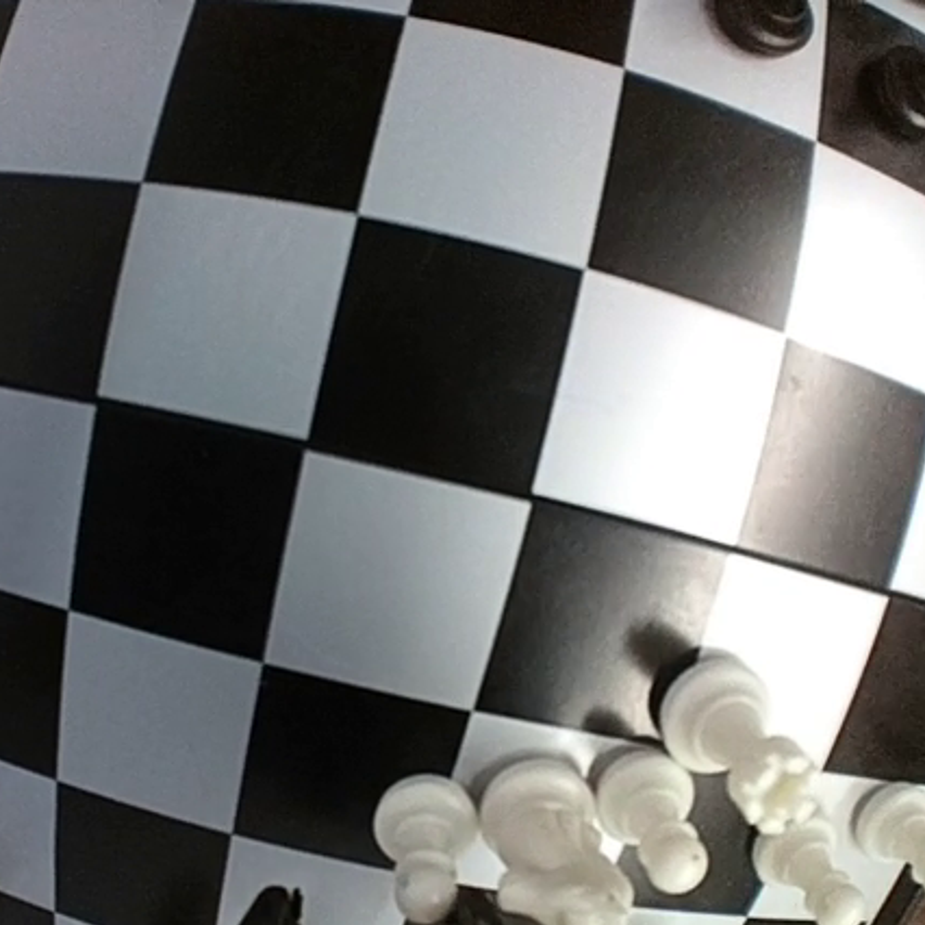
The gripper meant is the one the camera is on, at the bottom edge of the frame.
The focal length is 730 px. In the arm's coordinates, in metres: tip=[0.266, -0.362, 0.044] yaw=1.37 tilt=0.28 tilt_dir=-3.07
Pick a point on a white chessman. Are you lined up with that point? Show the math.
White chessman: at (565, 884)
Spot straight below the gripper: (381, 853)
Error right in the image: about 0.024 m
Error up in the image: about 0.012 m, ignoring height (the point only appears below the landing spot because of the viewpoint)
Image right, in the arm's axes = (cos(yaw), sin(yaw)) = (cos(1.37), sin(1.37)) = (0.199, 0.980)
Image up, in the arm's axes = (-sin(yaw), cos(yaw)) = (-0.980, 0.199)
Move = error right * image right + error up * image up = 0.024 * (0.199, 0.980) + 0.012 * (-0.980, 0.199) = (-0.007, 0.026) m
Goal = tip + move = (0.266, -0.362) + (-0.007, 0.026) = (0.259, -0.336) m
Distance to move = sqrt((-0.007)^2 + 0.026^2) = 0.027 m
Lined up (within 0.02 m)? 0.027 >= 0.02, so no
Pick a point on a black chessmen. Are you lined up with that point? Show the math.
Black chessmen: at (791, 31)
Spot straight below the gripper: (381, 853)
Error right in the image: about 0.059 m
Error up in the image: about 0.128 m
Image right, in the arm's axes = (cos(yaw), sin(yaw)) = (cos(1.37), sin(1.37)) = (0.199, 0.980)
Image up, in the arm's axes = (-sin(yaw), cos(yaw)) = (-0.980, 0.199)
Move = error right * image right + error up * image up = 0.059 * (0.199, 0.980) + 0.128 * (-0.980, 0.199) = (-0.114, 0.083) m
Goal = tip + move = (0.266, -0.362) + (-0.114, 0.083) = (0.152, -0.279) m
Distance to move = sqrt((-0.114)^2 + 0.083^2) = 0.141 m
Lined up (within 0.02 m)? 0.141 >= 0.02, so no
